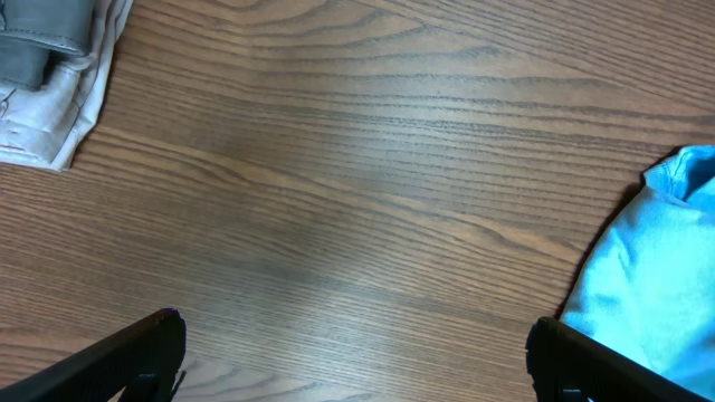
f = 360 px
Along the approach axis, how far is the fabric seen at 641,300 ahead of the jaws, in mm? Approx. 149 mm.
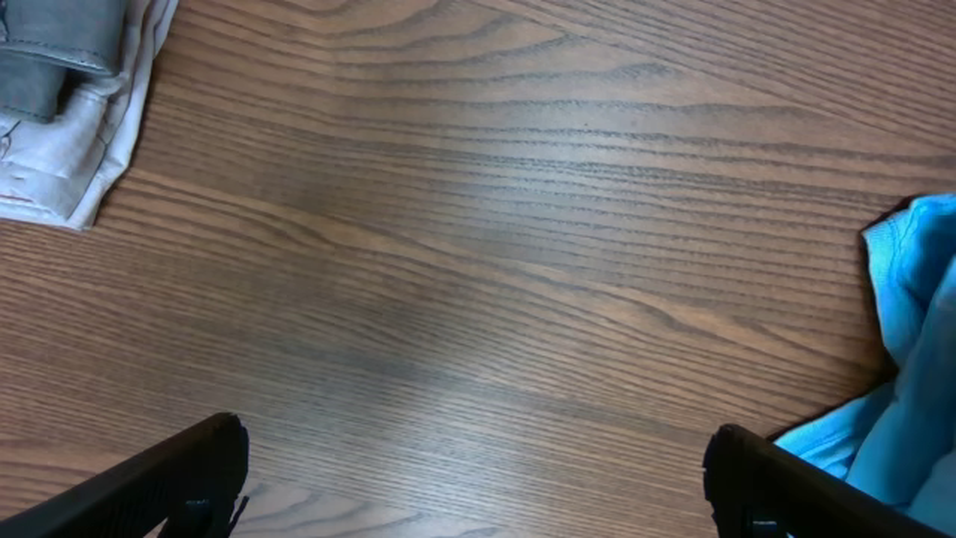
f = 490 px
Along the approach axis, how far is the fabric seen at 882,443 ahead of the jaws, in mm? Approx. 136 mm.
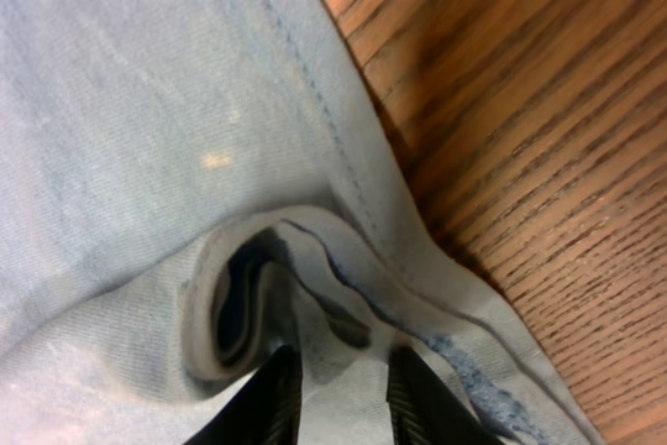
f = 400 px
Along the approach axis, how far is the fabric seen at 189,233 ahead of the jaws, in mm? Approx. 16 mm.
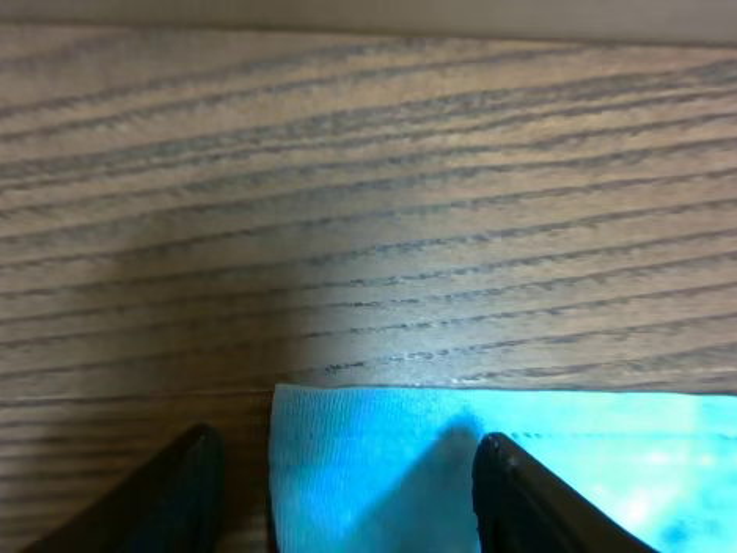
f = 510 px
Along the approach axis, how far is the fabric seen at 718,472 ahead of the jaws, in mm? Approx. 9 mm.
